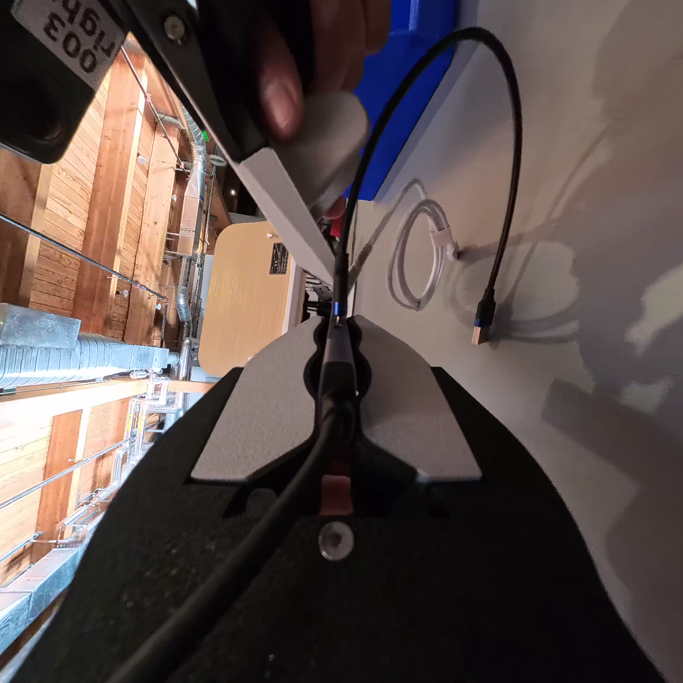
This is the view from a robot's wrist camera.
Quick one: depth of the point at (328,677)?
about 0.036 meters

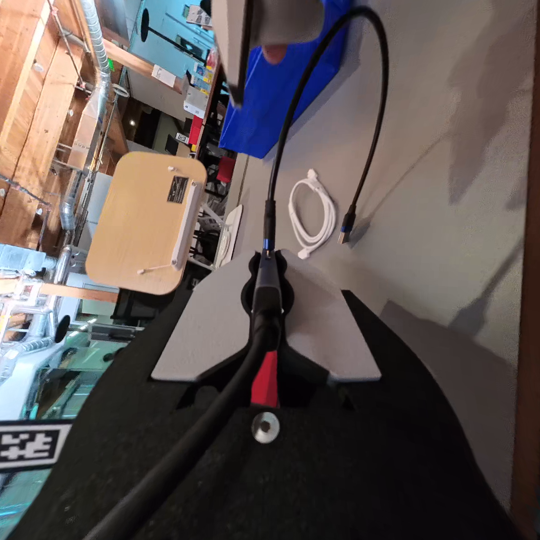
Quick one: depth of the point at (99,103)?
about 4.698 meters

